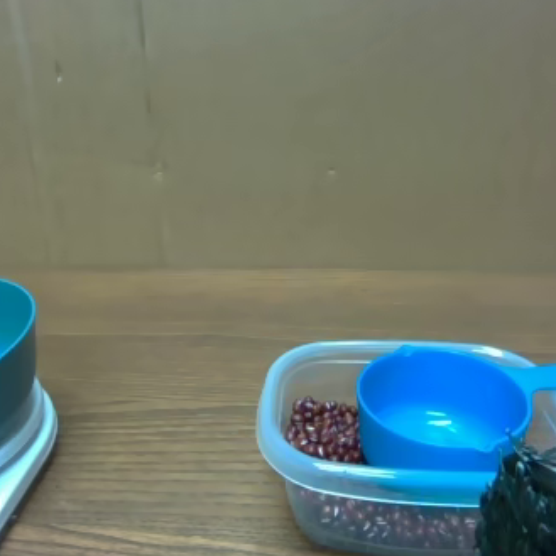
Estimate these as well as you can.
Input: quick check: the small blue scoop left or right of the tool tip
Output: right
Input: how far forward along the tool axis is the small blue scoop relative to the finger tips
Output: approx. 0.198 m
